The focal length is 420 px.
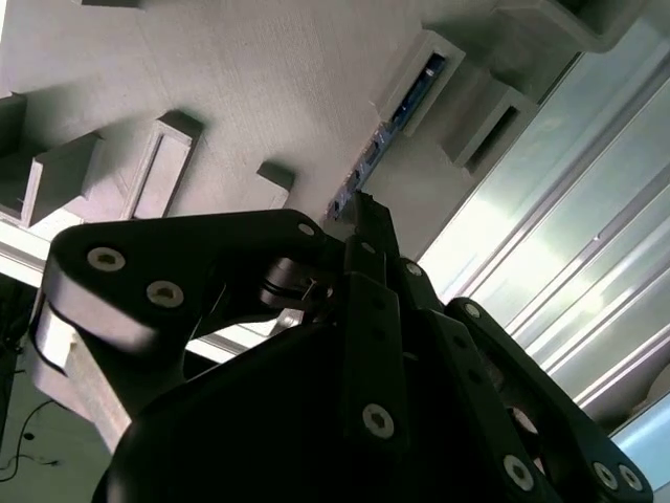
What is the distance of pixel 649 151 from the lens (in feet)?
0.625

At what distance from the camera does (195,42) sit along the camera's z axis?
0.168 meters

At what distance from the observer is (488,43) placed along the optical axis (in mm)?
166

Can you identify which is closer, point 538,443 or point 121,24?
point 538,443

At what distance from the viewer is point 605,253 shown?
0.715 feet

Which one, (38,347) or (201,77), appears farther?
(201,77)

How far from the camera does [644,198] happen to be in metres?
0.202

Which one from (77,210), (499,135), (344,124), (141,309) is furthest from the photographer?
(77,210)

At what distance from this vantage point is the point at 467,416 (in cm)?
7.5

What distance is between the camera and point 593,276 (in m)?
0.225

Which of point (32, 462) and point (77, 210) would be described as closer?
point (77, 210)

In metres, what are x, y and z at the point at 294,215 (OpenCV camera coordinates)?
(-0.012, -0.010, 0.125)

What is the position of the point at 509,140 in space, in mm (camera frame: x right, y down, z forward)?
(69, -42, 162)

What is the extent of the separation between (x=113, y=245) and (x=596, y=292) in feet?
0.799

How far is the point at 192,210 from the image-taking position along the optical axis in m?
0.207

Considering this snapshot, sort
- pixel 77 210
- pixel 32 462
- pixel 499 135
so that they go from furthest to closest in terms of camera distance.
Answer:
pixel 32 462
pixel 77 210
pixel 499 135

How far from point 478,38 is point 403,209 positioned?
8.0 cm

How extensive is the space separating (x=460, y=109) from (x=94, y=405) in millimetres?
168

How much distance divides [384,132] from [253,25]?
0.067m

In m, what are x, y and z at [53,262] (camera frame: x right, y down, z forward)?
(-0.049, 0.003, 0.072)

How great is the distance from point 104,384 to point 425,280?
9.0cm

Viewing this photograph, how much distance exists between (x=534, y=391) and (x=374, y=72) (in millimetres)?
134

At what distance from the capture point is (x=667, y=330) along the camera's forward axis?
24.2 cm
